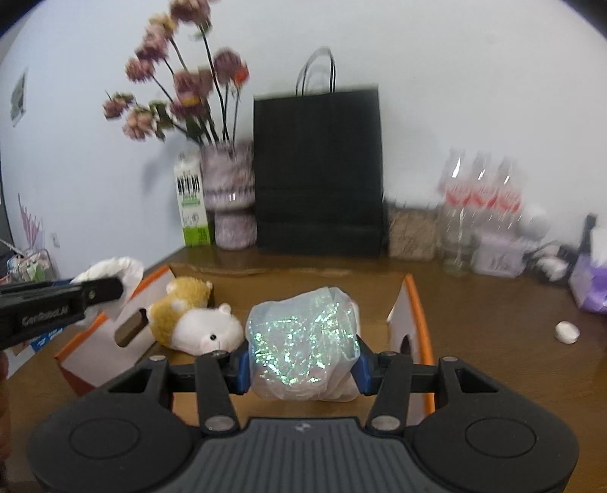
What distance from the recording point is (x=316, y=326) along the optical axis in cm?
12.3

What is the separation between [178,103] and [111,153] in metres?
0.579

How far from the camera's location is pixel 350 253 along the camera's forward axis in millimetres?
549

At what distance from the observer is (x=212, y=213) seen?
2.175 feet

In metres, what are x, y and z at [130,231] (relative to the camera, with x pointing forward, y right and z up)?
(0.883, -0.633, 0.153)

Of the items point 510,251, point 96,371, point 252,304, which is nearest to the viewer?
point 96,371

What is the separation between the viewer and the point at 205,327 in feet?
0.956

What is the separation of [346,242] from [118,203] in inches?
33.23

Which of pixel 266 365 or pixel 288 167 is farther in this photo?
pixel 288 167

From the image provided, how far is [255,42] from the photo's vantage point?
0.501 m

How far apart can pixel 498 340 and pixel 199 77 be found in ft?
2.070

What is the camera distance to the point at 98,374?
229mm

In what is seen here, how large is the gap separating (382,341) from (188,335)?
0.729 feet

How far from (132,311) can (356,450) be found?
33.8 centimetres

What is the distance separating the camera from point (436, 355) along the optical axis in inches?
11.38

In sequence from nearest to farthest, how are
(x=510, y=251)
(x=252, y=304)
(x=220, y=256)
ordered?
(x=252, y=304) < (x=510, y=251) < (x=220, y=256)

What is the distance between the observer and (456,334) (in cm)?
31.8

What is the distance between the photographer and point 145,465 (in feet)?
0.123

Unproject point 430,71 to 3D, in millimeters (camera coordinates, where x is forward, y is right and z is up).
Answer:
(437, 265, 425)

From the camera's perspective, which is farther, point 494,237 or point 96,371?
point 494,237

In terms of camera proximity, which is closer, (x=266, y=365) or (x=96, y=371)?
(x=266, y=365)

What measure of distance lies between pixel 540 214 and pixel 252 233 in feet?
2.148

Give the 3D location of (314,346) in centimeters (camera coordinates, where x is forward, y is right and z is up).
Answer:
(11.7, 0.4, -3.1)
